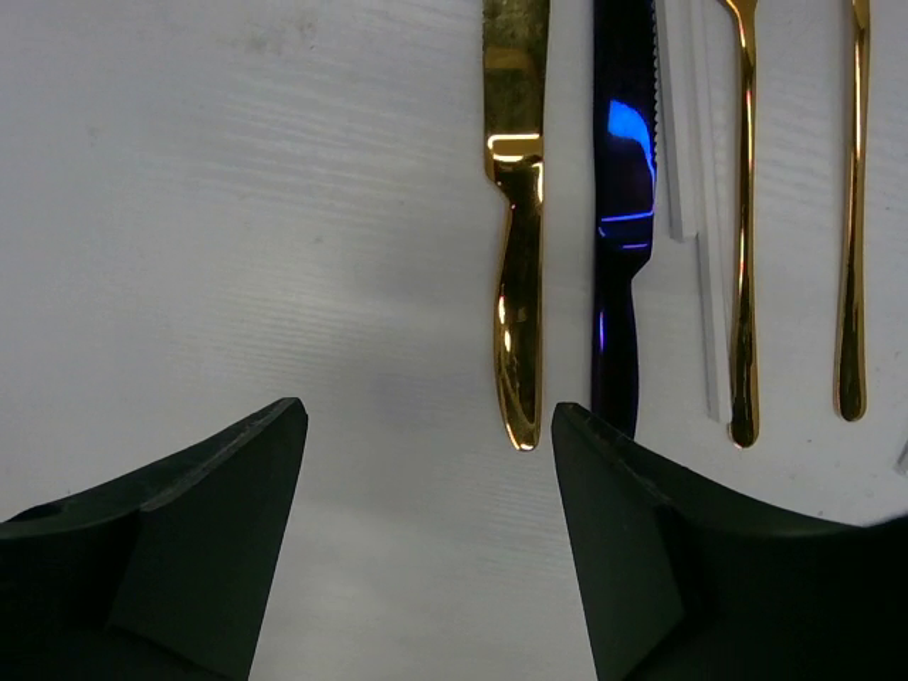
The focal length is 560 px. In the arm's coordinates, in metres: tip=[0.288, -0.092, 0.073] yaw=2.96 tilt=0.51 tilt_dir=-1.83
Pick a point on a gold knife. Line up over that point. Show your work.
Gold knife: at (515, 24)
Where the gripper would land: (427, 340)
Error right in the image: about 0.026 m
Error up in the image: about 0.099 m
Image right, in the arm's axes = (cos(yaw), sin(yaw)) = (cos(2.96), sin(2.96)) = (-0.984, 0.181)
Image up, in the arm's axes = (-sin(yaw), cos(yaw)) = (-0.181, -0.984)
Move = error right * image right + error up * image up = 0.026 * (-0.984, 0.181) + 0.099 * (-0.181, -0.984) = (-0.044, -0.093) m
New position = tip + move = (0.288, -0.092) + (-0.044, -0.093) = (0.244, -0.185) m
Distance to move = sqrt((-0.044)^2 + (-0.093)^2) = 0.103 m
Lined up before moving (within 0.02 m)? 0.103 >= 0.02, so no
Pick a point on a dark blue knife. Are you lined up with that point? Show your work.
Dark blue knife: at (619, 216)
Where the gripper would land: (427, 340)
Error right in the image: about 0.063 m
Error up in the image: about 0.044 m
Image right, in the arm's axes = (cos(yaw), sin(yaw)) = (cos(2.96), sin(2.96)) = (-0.984, 0.181)
Image up, in the arm's axes = (-sin(yaw), cos(yaw)) = (-0.181, -0.984)
Move = error right * image right + error up * image up = 0.063 * (-0.984, 0.181) + 0.044 * (-0.181, -0.984) = (-0.070, -0.032) m
New position = tip + move = (0.288, -0.092) + (-0.070, -0.032) = (0.218, -0.124) m
Distance to move = sqrt((-0.070)^2 + (-0.032)^2) = 0.077 m
Lined up (within 0.02 m)? 0.077 >= 0.02, so no
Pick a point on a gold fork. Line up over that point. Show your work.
Gold fork: at (745, 390)
Where the gripper would land: (427, 340)
Error right in the image: about 0.119 m
Error up in the image: about -0.021 m
Image right, in the arm's axes = (cos(yaw), sin(yaw)) = (cos(2.96), sin(2.96)) = (-0.984, 0.181)
Image up, in the arm's axes = (-sin(yaw), cos(yaw)) = (-0.181, -0.984)
Move = error right * image right + error up * image up = 0.119 * (-0.984, 0.181) + (-0.021) * (-0.181, -0.984) = (-0.113, 0.042) m
New position = tip + move = (0.288, -0.092) + (-0.113, 0.042) = (0.175, -0.050) m
Distance to move = sqrt((-0.113)^2 + 0.042^2) = 0.121 m
Lined up before moving (within 0.02 m)? 0.121 >= 0.02, so no
